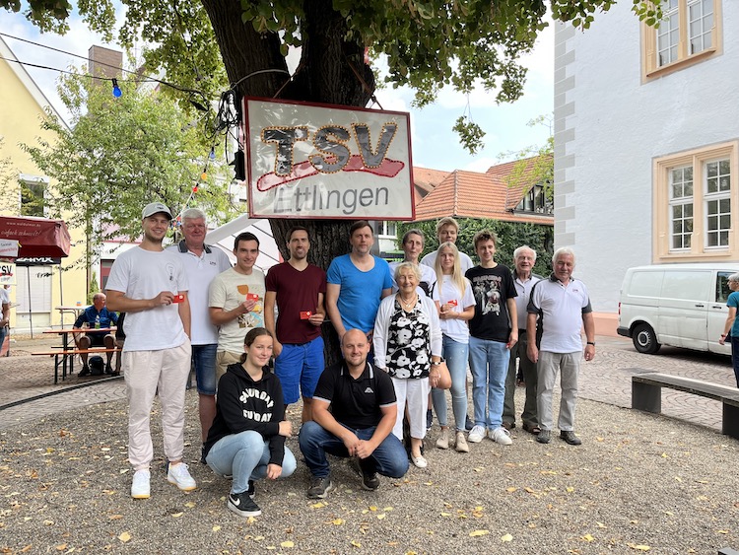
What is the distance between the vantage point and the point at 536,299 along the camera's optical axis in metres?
5.39

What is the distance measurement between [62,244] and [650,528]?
11.3 metres

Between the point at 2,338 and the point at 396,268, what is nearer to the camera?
the point at 396,268

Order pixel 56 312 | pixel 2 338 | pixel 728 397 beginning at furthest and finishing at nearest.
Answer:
1. pixel 56 312
2. pixel 2 338
3. pixel 728 397

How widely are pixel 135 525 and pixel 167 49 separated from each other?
7.49 metres

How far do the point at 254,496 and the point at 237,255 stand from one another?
5.60ft

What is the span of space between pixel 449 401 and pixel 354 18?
15.3ft

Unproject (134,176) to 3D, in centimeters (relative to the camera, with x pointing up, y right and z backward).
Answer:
(299, -700, -1719)

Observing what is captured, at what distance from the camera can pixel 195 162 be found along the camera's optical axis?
61.3ft

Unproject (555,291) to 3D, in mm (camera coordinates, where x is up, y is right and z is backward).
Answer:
(-127, 1709, -5309)

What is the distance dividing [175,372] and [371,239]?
1719mm

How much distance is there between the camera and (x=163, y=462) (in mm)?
4512

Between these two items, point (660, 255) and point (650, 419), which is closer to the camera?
point (650, 419)

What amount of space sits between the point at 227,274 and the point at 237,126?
187 cm

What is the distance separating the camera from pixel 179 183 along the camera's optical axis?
17.5 meters

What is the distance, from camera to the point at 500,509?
3762mm

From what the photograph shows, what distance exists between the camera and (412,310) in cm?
446

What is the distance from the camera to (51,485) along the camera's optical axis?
4098 millimetres

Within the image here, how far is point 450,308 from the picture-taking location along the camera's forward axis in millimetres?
4895

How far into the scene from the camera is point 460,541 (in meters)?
3.29

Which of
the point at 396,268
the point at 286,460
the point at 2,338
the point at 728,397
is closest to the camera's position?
the point at 286,460

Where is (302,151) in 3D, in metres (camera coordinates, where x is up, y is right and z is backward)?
(1.05, -0.55, -4.80)

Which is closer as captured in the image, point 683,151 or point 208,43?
point 208,43
